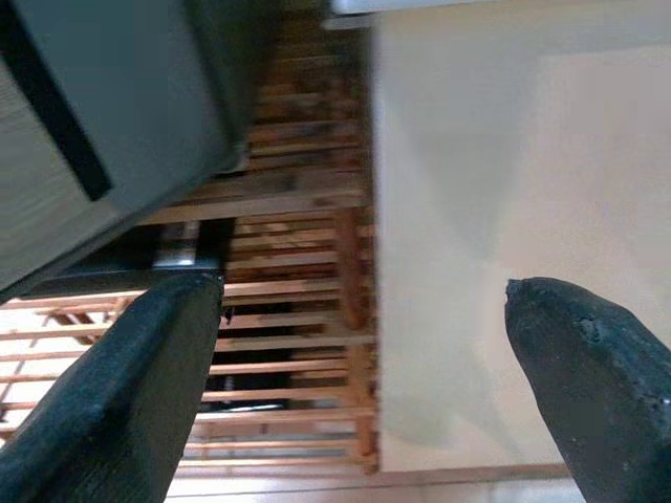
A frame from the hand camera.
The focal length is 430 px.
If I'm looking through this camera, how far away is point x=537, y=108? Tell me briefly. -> 233mm.
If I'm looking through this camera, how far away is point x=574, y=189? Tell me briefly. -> 274mm.
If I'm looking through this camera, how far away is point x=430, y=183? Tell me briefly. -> 270mm.
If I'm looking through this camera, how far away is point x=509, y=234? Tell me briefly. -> 303mm.
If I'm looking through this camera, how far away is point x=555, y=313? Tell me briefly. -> 79mm.
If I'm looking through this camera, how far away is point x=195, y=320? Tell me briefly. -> 82mm.
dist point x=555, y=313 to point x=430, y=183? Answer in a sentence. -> The distance is about 200mm.
